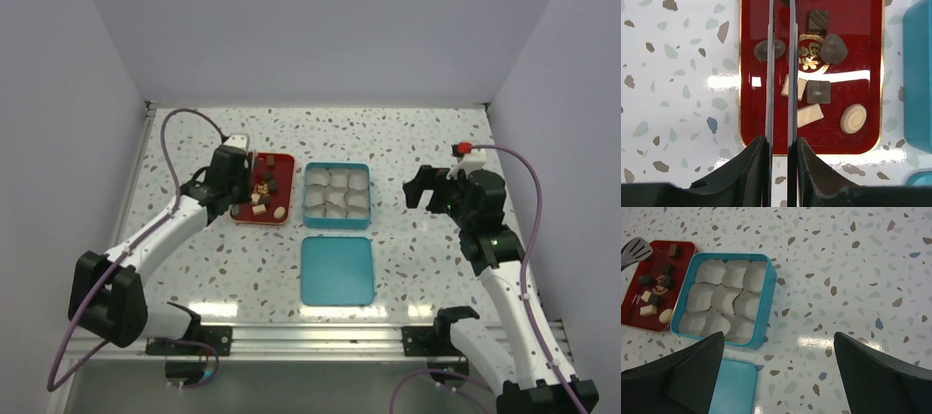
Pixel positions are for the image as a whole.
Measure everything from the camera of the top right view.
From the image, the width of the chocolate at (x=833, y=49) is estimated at 3.0 centimeters.
